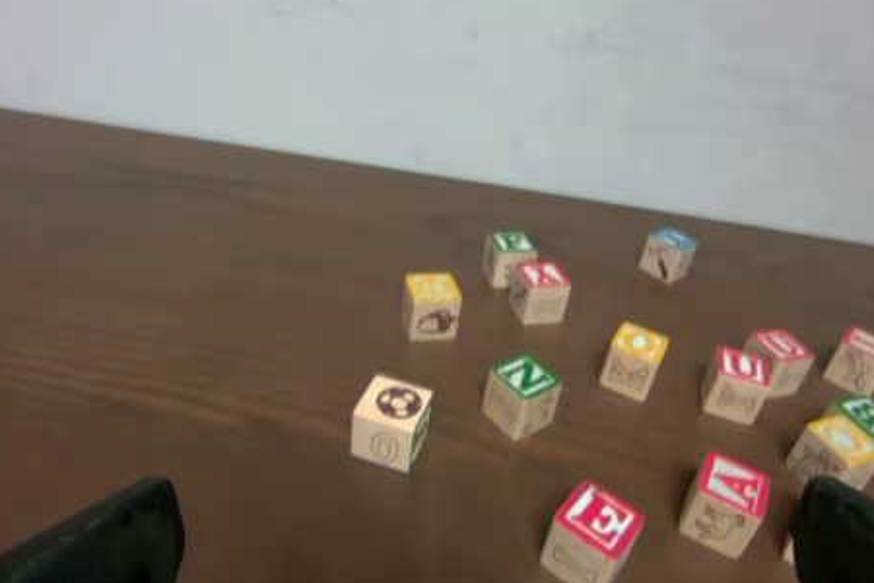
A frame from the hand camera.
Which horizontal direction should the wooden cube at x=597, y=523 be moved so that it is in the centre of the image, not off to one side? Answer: left
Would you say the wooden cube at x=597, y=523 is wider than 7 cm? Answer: no
